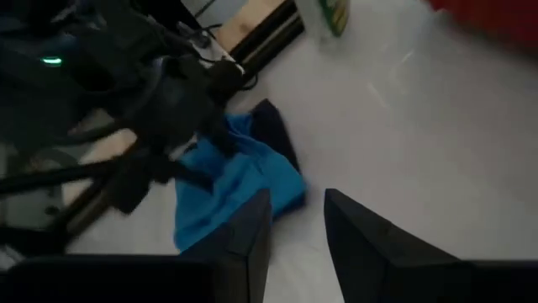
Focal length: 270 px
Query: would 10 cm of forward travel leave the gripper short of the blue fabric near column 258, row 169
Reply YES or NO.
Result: YES.
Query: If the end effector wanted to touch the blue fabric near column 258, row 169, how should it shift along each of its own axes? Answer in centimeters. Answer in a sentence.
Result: Shift 2.5 cm left, 7.3 cm down and 19.2 cm forward.
